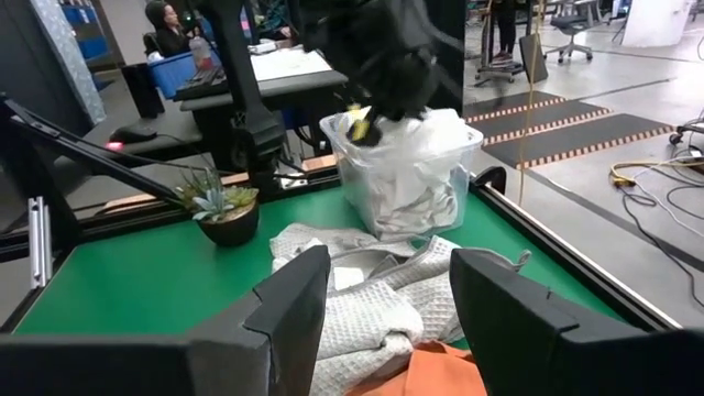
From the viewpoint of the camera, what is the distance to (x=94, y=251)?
0.63 m

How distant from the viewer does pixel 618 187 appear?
2236 millimetres

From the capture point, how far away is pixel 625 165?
2454 mm

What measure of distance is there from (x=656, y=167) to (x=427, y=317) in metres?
2.84

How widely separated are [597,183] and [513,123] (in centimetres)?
122.9

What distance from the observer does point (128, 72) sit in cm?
113.8

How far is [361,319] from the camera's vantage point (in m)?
0.35

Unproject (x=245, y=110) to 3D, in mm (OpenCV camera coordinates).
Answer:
(-196, -156, 625)

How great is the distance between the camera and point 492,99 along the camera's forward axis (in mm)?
4122

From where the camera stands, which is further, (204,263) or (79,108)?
(79,108)

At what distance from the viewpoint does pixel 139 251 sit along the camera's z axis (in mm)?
611

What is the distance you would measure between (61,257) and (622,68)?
232.30 inches

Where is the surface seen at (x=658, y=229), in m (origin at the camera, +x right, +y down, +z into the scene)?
(1.587, 0.158, 1.853)

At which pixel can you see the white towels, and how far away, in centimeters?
(424, 175), 48.4 centimeters

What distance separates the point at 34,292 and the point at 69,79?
13.000 ft

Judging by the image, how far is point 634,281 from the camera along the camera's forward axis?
156.6 centimetres

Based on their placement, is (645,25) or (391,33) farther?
(645,25)

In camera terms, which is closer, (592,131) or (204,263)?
(204,263)
